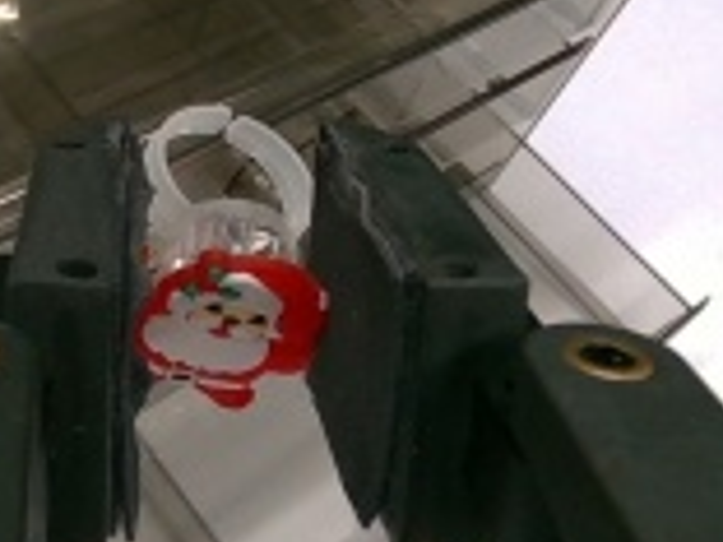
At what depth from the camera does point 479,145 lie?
276 mm

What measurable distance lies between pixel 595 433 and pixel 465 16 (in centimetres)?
15.1

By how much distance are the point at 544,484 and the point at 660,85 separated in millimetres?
340

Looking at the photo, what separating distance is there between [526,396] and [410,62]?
132 millimetres

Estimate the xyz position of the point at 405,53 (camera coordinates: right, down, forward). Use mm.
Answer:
(8, -42, 196)

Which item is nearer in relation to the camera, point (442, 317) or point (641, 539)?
point (641, 539)

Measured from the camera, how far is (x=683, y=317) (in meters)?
0.288

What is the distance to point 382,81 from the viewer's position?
0.197 meters

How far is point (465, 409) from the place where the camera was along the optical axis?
0.084 meters

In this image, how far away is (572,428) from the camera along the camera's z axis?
69 millimetres

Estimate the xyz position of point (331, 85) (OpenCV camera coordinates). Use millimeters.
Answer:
(-6, -34, 185)

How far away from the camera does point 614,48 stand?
393 millimetres

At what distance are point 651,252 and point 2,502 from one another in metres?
0.304

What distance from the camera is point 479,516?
0.086 meters

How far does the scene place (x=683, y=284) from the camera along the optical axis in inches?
13.24

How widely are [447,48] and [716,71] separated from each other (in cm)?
23.0

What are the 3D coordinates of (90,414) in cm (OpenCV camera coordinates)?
(-2.1, 1.1, 7.8)

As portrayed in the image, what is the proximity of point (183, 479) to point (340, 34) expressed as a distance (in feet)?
0.373

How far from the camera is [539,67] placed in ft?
0.851
